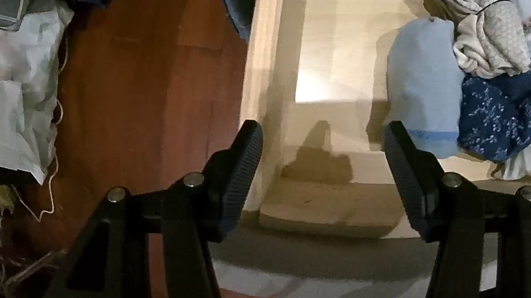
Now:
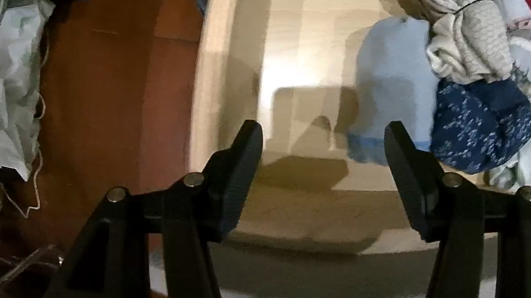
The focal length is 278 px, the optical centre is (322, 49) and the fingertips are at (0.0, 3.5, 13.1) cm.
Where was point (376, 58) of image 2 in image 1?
[407, 56]
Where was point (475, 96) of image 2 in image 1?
[495, 85]
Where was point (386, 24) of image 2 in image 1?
[414, 24]
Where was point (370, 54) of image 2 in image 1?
[401, 52]
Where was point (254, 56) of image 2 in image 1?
[292, 56]
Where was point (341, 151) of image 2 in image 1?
[374, 146]
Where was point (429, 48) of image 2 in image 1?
[455, 46]
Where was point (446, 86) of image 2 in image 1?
[469, 79]
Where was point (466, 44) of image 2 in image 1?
[488, 41]
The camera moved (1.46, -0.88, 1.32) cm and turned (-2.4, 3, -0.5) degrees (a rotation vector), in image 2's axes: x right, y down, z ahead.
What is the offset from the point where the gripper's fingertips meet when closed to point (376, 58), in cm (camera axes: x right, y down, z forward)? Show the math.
Same point in image 1: (407, 56)
Lens distortion: too large to triangulate
Estimated depth ~ 17.4 cm
Right of the camera = (x - centre x) * depth / focal length = (376 - 322) * 17.4 / 278 = 3.4 cm
Down from the camera = (y - centre y) * depth / focal length = (58 - 49) * 17.4 / 278 = 0.6 cm
From the fingertips = (right, down, depth) - fingertips = (3.4, 0.6, 17.4) - (0.0, 3.5, 13.1) = (3.4, -2.9, 4.3) cm
If I closed now, would that point be between the fingertips? no
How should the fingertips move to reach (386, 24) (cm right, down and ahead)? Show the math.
Same point in image 1: (414, 24)
Lens distortion: too large to triangulate
Estimated depth ~ 18.0 cm
Right of the camera = (x - centre x) * depth / focal length = (386 - 322) * 18.0 / 278 = 4.1 cm
Down from the camera = (y - centre y) * depth / focal length = (24 - 49) * 18.0 / 278 = -1.6 cm
From the fingertips = (right, down, depth) - fingertips = (4.1, -1.6, 18.0) - (0.0, 3.5, 13.1) = (4.1, -5.1, 4.9) cm
If I closed now, would that point be between the fingertips? no
